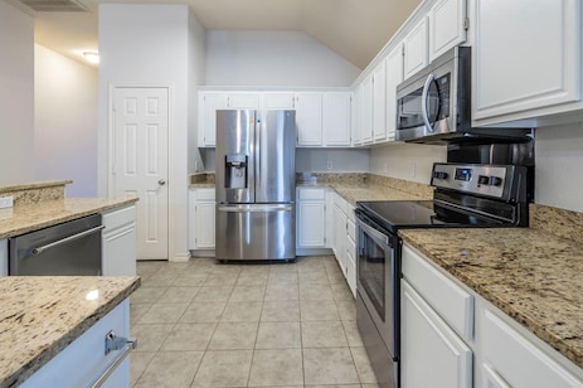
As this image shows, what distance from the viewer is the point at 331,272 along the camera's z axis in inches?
136

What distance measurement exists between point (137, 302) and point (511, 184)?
283 cm

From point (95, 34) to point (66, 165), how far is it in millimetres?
2634

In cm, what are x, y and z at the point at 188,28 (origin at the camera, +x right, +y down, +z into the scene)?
(-120, -195, 365)

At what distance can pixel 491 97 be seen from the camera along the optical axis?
48.3 inches

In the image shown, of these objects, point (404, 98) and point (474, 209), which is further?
point (404, 98)

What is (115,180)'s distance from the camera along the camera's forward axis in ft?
12.5

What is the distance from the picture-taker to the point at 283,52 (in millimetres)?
4308

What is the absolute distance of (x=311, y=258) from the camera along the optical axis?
3948 mm

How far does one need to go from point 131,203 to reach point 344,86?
10.3 ft

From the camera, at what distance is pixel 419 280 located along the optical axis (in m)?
1.23

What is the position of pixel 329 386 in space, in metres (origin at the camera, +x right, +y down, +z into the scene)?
(0.21, 1.02, 1.76)

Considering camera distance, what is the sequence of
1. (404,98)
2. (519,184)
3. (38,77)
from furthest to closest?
1. (38,77)
2. (404,98)
3. (519,184)

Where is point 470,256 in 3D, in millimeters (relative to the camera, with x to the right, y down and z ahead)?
(591, 202, 1033)

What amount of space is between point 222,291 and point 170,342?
82cm

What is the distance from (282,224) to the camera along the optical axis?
3670 millimetres

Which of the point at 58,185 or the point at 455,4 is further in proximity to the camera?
the point at 58,185

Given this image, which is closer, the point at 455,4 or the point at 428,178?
the point at 455,4

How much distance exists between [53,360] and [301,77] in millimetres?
4228

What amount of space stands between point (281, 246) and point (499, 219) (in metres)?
2.52

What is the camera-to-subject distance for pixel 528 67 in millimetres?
1023

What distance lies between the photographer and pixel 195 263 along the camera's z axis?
380 centimetres

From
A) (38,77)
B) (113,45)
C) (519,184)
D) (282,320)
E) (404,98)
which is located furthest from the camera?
(38,77)
